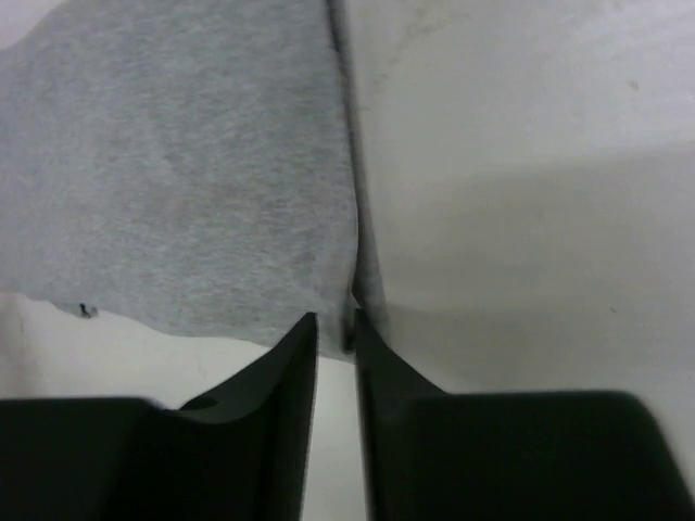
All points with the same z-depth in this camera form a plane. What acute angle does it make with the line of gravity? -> Roughly 51 degrees
